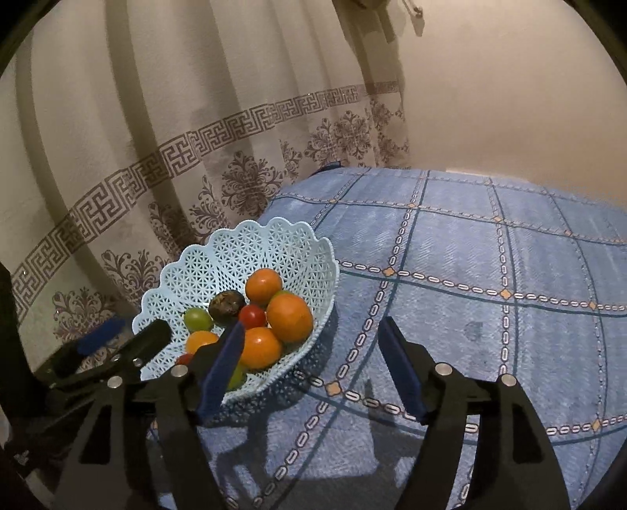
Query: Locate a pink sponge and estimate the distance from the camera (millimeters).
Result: Pink sponge not found.
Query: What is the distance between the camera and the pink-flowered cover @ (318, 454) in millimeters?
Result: Not in the image.
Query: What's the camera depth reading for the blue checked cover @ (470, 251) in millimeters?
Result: 229mm.
